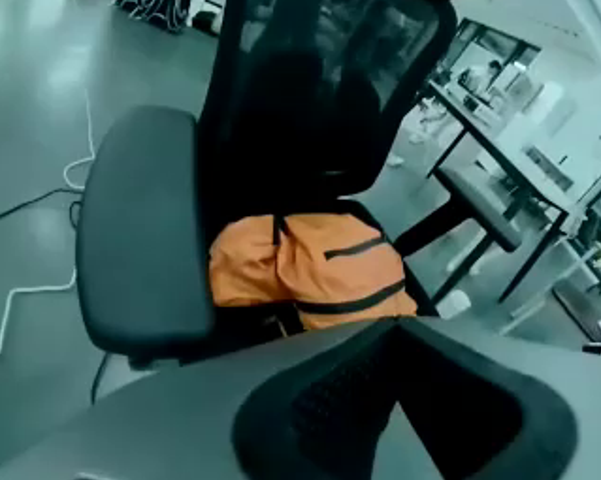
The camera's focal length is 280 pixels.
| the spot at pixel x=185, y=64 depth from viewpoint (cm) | 176.9 |
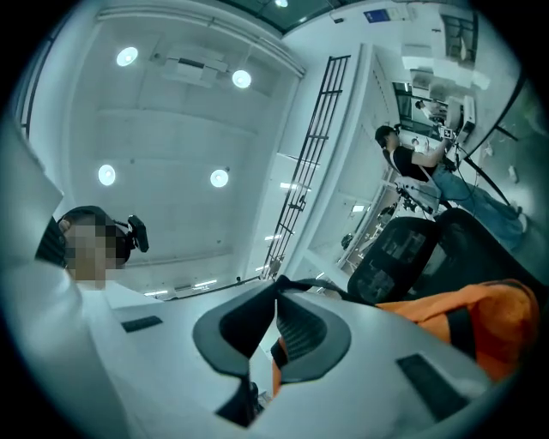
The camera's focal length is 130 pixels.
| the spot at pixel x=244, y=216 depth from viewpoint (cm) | 557.0 |
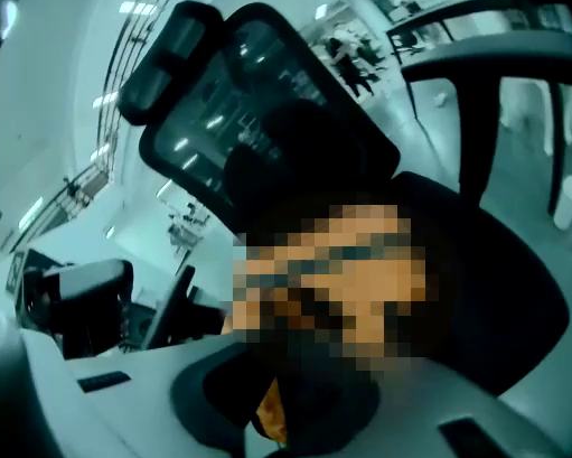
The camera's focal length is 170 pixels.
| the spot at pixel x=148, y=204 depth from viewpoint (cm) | 472.4 |
